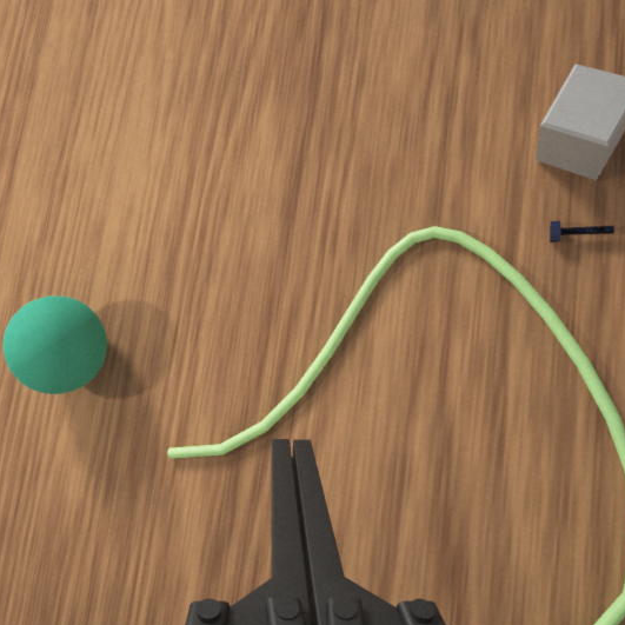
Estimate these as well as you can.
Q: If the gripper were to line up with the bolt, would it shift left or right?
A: Right.
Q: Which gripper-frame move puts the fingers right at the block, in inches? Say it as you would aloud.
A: Right five inches / up three inches / forward four inches.
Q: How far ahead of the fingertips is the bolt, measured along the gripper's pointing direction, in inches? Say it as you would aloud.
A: Five inches.
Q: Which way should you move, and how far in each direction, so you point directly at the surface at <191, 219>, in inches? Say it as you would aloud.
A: Left two inches / up one inch.
